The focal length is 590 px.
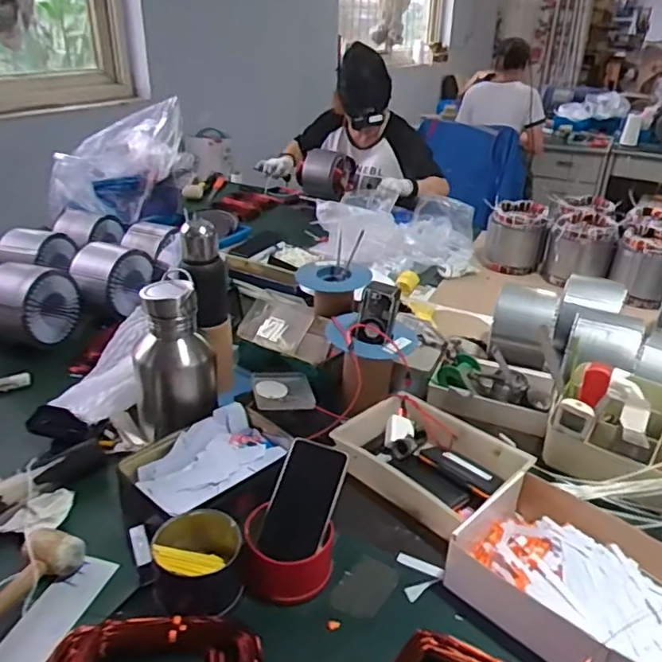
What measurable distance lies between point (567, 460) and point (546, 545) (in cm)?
21.2

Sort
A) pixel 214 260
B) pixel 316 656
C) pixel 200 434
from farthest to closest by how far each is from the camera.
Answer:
pixel 214 260 → pixel 200 434 → pixel 316 656

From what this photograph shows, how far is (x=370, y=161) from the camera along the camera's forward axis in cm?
214.3

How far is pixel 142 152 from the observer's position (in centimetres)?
175.5

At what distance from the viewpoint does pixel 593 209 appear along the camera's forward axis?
1612mm

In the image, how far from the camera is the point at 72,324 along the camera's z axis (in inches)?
50.54

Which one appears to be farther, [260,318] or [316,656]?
[260,318]

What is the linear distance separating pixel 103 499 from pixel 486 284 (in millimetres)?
1124

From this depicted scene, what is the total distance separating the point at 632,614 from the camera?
0.64 metres

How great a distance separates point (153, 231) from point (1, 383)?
52.9 centimetres

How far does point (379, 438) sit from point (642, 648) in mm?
440

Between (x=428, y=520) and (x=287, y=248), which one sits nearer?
(x=428, y=520)

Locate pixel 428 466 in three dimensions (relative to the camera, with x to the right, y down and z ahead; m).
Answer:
(0.145, 0.201, 0.873)

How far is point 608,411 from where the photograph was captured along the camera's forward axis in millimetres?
883

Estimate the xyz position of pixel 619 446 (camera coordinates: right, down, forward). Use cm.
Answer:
(42.2, 16.9, 86.1)

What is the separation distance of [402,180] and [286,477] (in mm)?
1475

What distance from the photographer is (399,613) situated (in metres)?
0.68

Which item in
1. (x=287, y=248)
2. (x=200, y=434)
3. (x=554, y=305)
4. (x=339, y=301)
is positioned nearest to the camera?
(x=200, y=434)

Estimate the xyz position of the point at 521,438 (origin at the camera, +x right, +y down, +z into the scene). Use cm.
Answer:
(32.4, 18.3, 100.0)

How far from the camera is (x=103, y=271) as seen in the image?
4.593ft

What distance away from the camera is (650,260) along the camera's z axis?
140.6 cm

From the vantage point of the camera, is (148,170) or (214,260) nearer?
(214,260)

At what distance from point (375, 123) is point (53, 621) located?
5.627ft
